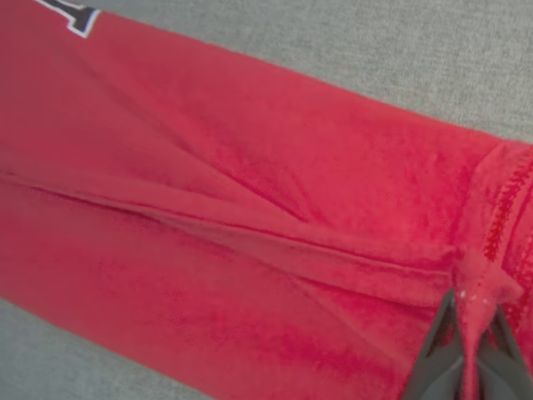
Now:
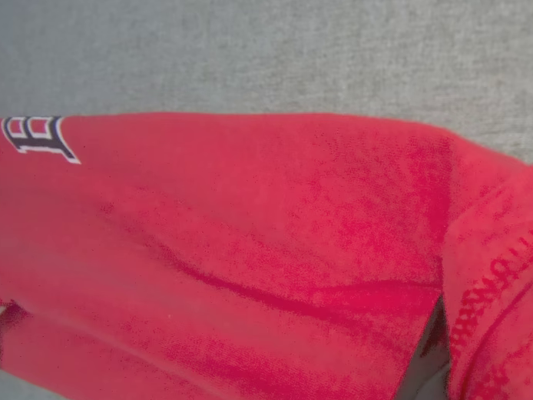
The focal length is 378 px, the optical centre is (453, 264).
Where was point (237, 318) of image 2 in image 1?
[273, 259]
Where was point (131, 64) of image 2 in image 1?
[216, 5]
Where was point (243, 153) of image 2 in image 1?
[325, 114]
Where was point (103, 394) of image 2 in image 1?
[71, 312]
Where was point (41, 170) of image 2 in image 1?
[78, 70]
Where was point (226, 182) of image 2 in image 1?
[300, 134]
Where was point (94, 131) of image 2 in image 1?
[161, 51]
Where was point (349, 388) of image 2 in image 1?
[377, 341]
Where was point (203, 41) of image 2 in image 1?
[303, 10]
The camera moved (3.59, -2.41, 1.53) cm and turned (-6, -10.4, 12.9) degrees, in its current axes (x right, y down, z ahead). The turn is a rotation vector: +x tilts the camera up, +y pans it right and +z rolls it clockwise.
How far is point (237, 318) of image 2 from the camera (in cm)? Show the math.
Match in image 1: (273, 259)
Lens distortion: small
With the camera's turn undone = (273, 259) rotated by (6, 10.4, -12.9) degrees = (349, 252)
Shift in x = 349 − 237 = 112 px
Pixels from centre = 349 − 453 = -104 px
Depth = (focal length × move right − pixels from centre × move ahead) / shift = (378 × 3.59 − (-104) × 1.53) / 112 = (1357.02 − (-159.12)) / 112 = 1516.14 / 112 = 13.5 cm
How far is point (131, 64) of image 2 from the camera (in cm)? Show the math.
Match in image 1: (216, 5)
Lens distortion: too large to triangulate
Depth ≈ 15.3 cm
